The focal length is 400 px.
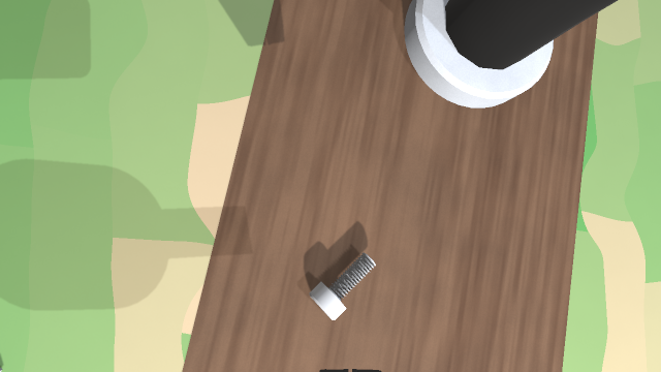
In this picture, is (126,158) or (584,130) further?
(584,130)

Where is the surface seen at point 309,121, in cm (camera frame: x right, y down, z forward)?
(-1.2, -3.7, 22.8)

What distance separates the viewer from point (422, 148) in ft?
0.785

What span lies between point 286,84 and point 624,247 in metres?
0.236

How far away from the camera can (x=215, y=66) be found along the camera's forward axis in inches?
8.73

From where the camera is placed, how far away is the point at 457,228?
23.7cm

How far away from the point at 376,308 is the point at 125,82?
0.181 metres

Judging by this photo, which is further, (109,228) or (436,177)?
(436,177)

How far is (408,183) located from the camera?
0.235 meters

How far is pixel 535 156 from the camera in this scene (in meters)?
0.253

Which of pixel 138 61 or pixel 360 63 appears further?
pixel 360 63

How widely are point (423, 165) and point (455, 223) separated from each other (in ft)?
0.128

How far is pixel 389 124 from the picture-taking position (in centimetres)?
23.7

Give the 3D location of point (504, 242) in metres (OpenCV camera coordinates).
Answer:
(0.105, 0.034, 0.242)

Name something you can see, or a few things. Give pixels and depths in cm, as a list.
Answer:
- bolt [341, 286]: 20.7 cm

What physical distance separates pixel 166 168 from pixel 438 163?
15.3 centimetres

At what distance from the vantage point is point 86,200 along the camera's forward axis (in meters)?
0.201

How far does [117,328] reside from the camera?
0.645 ft
